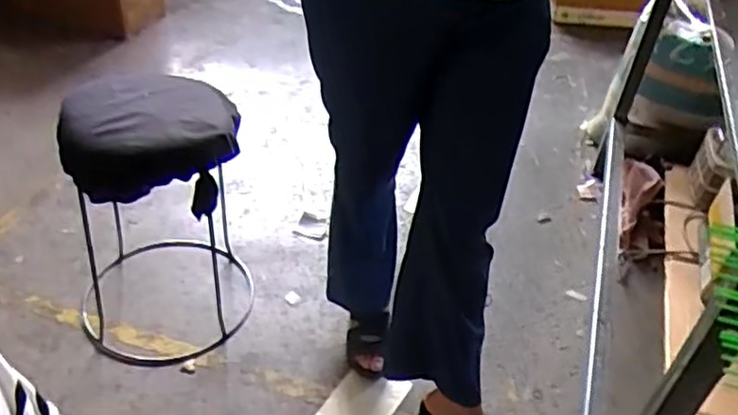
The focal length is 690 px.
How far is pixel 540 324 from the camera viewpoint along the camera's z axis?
1.647 metres

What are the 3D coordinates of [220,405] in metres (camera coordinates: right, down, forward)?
(-0.292, 0.391, 1.362)

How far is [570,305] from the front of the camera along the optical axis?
1676mm

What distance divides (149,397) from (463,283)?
67.9 cm

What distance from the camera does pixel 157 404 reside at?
4.542ft

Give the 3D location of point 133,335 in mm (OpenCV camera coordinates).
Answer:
(-511, 279, 1500)

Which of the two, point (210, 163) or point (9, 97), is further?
point (9, 97)

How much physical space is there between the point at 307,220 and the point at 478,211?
877mm

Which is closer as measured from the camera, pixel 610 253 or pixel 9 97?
pixel 610 253

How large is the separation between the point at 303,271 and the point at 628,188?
903 millimetres

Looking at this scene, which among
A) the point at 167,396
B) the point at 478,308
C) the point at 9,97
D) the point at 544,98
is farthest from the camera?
the point at 544,98

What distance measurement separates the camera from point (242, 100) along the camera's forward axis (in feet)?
8.966

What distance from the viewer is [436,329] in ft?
4.379

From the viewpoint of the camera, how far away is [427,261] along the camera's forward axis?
1.298 m

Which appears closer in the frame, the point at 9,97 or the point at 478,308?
the point at 478,308

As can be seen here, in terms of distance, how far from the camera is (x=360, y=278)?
4.821 ft

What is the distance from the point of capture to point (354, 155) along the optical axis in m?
1.248

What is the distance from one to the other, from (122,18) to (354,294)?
5.589ft

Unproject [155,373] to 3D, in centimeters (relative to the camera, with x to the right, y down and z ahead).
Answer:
(-44.2, 34.4, 143.0)

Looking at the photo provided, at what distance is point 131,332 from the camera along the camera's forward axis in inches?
59.25

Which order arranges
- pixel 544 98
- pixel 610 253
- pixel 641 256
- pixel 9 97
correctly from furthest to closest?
pixel 544 98, pixel 9 97, pixel 641 256, pixel 610 253

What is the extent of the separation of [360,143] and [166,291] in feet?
2.343

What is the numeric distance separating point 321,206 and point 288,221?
0.109 metres
